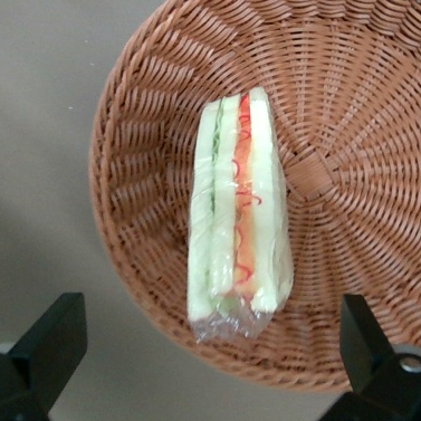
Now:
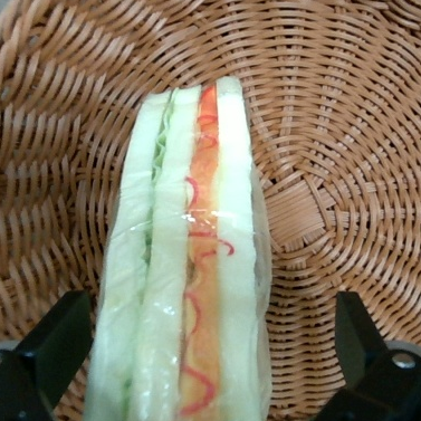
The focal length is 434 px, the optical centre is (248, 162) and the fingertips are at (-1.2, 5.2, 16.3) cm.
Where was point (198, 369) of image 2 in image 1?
[243, 264]
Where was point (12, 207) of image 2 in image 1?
[130, 182]
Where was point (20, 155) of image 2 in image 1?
[132, 150]
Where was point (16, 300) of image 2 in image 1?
[139, 239]
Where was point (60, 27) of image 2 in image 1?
[148, 69]
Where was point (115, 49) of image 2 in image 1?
[182, 74]
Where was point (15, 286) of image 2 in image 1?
[137, 231]
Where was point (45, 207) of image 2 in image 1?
[148, 181]
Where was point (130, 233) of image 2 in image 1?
[202, 195]
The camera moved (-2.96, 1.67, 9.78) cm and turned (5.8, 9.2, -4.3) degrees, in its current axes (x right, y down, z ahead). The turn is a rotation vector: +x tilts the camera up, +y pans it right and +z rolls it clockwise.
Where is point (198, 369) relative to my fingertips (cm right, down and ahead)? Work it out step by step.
In image 1: (243, 264)
Lens distortion: small
With the camera's turn undone = (243, 264) rotated by (-5.8, -9.2, 4.3) degrees = (162, 310)
Parallax in y = 310 − 369 = -59 px
Pixels from centre = 310 − 162 = 148 px
Depth = (focal length × move down − pixels from centre × move ahead) ÷ parallax = (434 × 1.67 − 148 × 9.78) ÷ (-59) = (724.78 − 1447.44) ÷ (-59) = -722.66 ÷ (-59) = 12.2 cm
Right of the camera = (x − centre x) × depth ÷ focal length = (198 − 248) × 12.2 ÷ 434 = -1.4 cm
Down from the camera = (y − centre y) × depth ÷ focal length = (369 − 162) × 12.2 ÷ 434 = 5.8 cm
Offset = (right, down, depth) − fingertips = (-1.4, 5.8, 12.2) − (-1.2, 5.2, 16.3) = (-0.2, 0.6, -4.1) cm
Would closing now pinch that exact spot? maybe
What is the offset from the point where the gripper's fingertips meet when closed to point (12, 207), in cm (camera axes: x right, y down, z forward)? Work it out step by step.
In image 1: (130, 182)
Lens distortion: small
With the camera's turn undone = (130, 182) rotated by (-5.8, -9.2, 4.3) degrees = (47, 217)
Parallax in x = 47 − 12 = 35 px
Pixels from centre = 47 − 248 = -201 px
Depth = (focal length × move right − pixels from centre × move ahead) ÷ parallax = (434 × (-2.96) − (-201) × 9.78) ÷ 35 = (-1284.64 − (-1965.78)) ÷ 35 = 681.14 ÷ 35 = 19.5 cm
Right of the camera = (x − centre x) × depth ÷ focal length = (12 − 248) × 19.5 ÷ 434 = -10.6 cm
Down from the camera = (y − centre y) × depth ÷ focal length = (207 − 162) × 19.5 ÷ 434 = 2.0 cm
Offset = (right, down, depth) − fingertips = (-10.6, 2.0, 19.5) − (-1.2, 5.2, 16.3) = (-9.4, -3.2, 3.2) cm
Would closing now pinch that exact spot? no
